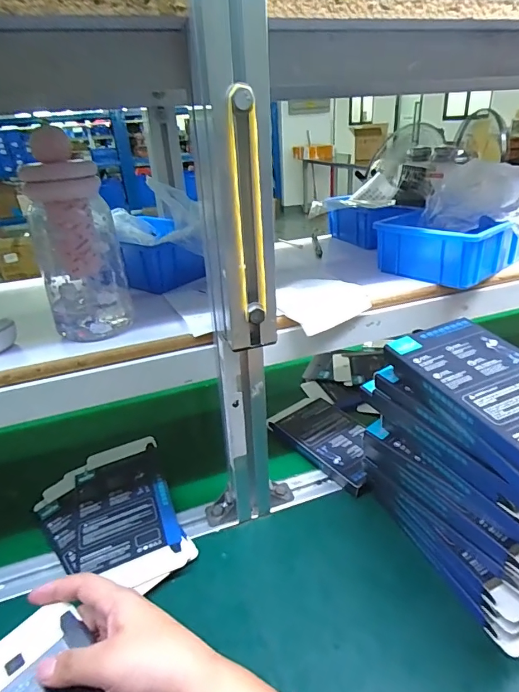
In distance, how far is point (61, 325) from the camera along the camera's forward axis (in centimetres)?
43.1

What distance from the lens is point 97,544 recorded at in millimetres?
475

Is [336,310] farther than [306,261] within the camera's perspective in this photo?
No

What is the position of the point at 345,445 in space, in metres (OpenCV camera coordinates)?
(0.117, 0.134, 0.577)

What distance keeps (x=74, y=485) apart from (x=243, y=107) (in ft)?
1.641

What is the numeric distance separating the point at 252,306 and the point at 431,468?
0.229 m

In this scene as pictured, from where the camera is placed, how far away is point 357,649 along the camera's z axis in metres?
0.378

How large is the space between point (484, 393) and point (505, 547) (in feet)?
0.440

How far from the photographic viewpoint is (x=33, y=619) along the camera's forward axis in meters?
0.327

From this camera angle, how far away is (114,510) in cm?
51.1

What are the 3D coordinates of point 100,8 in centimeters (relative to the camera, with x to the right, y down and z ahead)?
(-9.9, -20.9, 25.8)

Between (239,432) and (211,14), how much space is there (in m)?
0.348

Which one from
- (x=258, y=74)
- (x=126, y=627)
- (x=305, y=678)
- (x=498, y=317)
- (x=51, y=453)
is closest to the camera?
(x=258, y=74)

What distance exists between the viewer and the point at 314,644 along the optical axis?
0.382 metres

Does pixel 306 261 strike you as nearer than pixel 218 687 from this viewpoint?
No

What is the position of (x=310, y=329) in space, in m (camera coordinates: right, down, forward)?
(0.055, -0.018, 0.453)

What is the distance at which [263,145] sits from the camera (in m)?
0.289

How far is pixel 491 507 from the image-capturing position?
1.148 feet

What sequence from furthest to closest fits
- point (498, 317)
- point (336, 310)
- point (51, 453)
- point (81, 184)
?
point (498, 317) → point (51, 453) → point (336, 310) → point (81, 184)

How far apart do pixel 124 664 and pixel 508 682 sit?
0.310 metres

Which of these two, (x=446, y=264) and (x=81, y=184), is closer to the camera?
(x=81, y=184)

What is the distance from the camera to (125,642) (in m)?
0.287

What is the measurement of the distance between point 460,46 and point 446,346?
288mm
